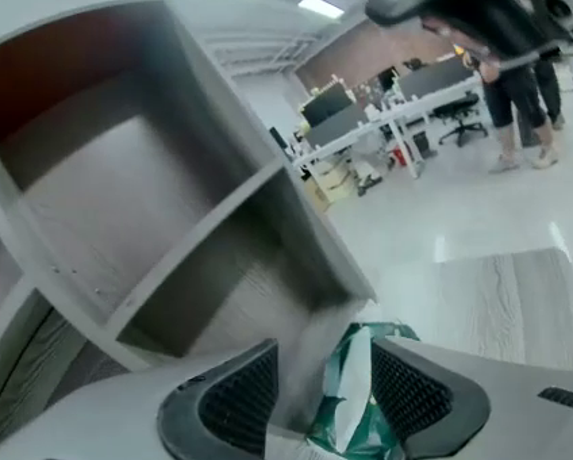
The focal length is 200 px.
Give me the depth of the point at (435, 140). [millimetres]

2291 mm from the camera.

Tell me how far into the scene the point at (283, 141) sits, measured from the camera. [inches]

About 110.3 in.

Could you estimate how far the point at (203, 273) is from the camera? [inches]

It's about 11.6 in away.

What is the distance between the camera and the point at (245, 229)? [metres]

Looks like 0.347 m.

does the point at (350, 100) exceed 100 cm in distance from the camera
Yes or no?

Yes.

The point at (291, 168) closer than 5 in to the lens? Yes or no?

No.

